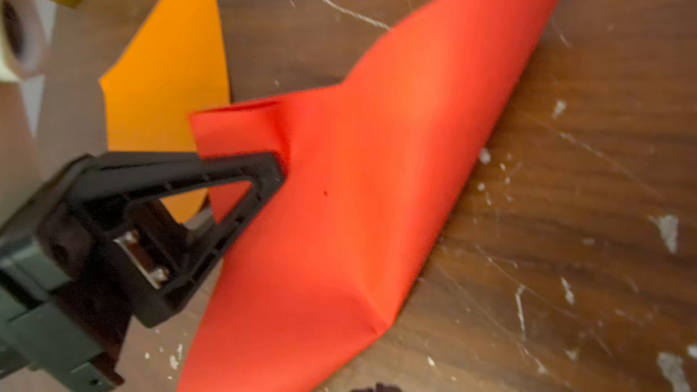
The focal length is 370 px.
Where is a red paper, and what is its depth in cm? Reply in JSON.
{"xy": [376, 144], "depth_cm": 15.5}
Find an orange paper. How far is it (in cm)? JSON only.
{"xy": [169, 79], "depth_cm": 30.5}
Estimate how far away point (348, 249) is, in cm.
16.9
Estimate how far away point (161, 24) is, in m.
0.325
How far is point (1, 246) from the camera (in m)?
0.123
